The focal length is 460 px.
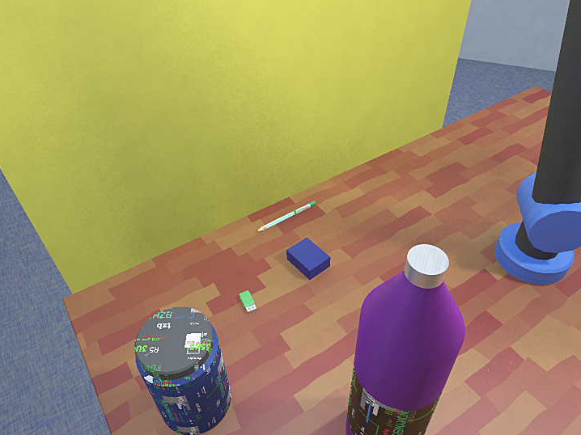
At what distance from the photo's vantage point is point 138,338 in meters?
0.486

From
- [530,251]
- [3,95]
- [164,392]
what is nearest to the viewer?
[164,392]

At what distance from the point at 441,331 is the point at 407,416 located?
118 millimetres

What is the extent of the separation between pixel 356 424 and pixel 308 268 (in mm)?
264

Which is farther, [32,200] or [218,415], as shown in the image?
[32,200]

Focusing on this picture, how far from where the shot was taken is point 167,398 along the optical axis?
48.6 centimetres

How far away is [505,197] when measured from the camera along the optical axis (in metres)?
0.851

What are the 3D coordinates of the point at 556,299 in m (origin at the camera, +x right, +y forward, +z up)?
(0.396, 0.684, -0.122)

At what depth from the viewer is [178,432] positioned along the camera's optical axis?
550 millimetres

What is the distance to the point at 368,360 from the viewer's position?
39.7 centimetres

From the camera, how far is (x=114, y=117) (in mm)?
864

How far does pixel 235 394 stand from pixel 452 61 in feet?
3.743

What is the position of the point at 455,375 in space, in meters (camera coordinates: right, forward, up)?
(0.215, 0.602, -0.207)

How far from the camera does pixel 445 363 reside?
0.368m

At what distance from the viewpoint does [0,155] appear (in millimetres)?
791

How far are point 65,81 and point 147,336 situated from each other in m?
0.515

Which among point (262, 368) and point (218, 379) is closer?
point (218, 379)
